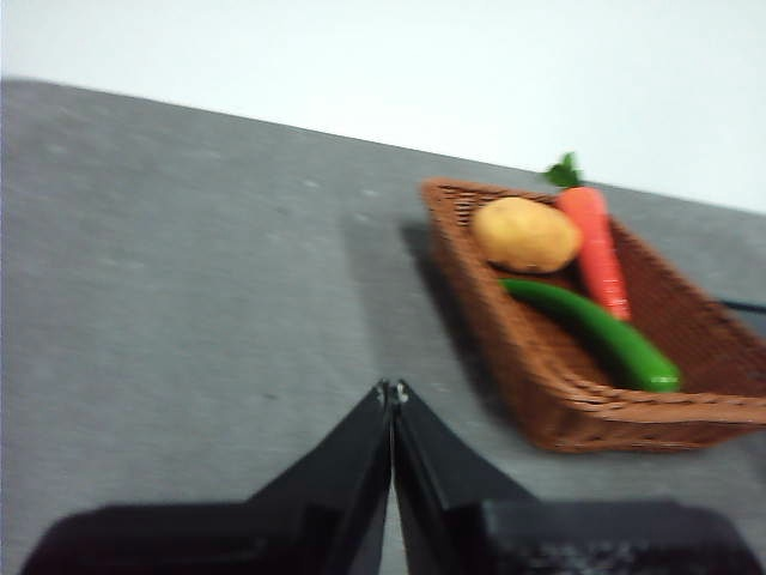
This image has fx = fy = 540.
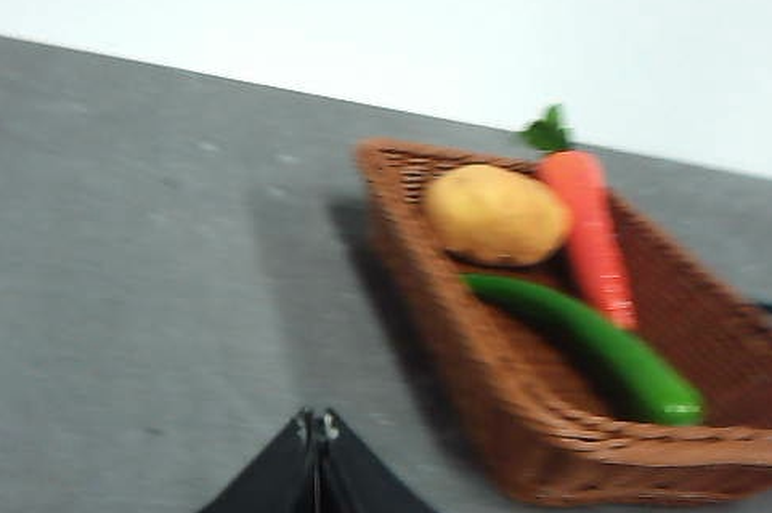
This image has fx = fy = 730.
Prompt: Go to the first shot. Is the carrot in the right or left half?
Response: Right.

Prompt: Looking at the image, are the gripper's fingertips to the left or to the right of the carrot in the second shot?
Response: Left.

